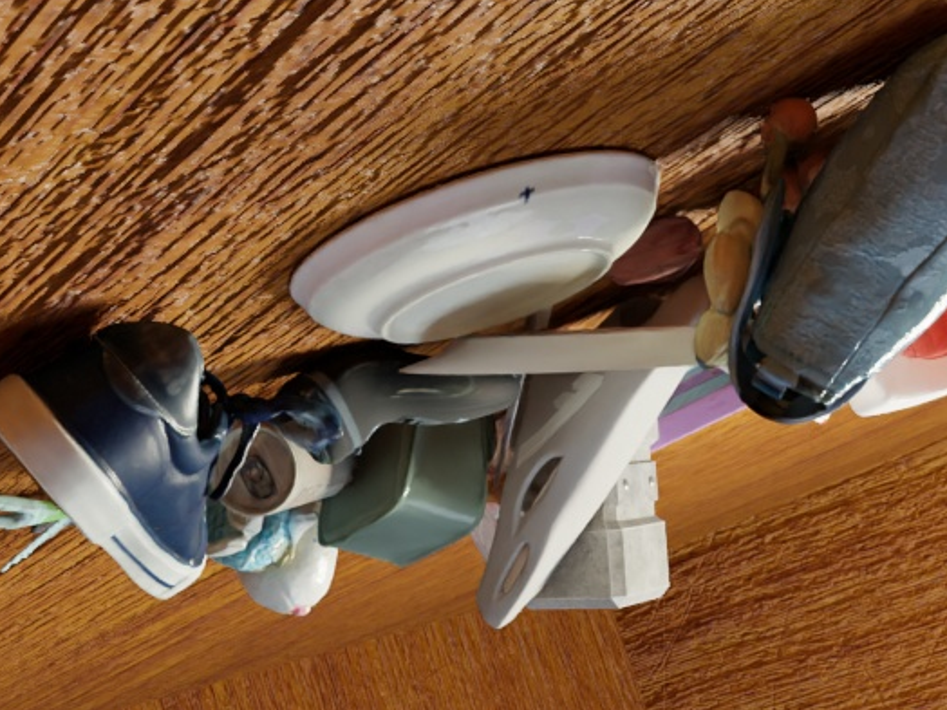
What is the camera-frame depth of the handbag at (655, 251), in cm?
91.7
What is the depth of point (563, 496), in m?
1.163
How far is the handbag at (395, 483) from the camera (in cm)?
106.8
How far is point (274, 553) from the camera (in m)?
1.068
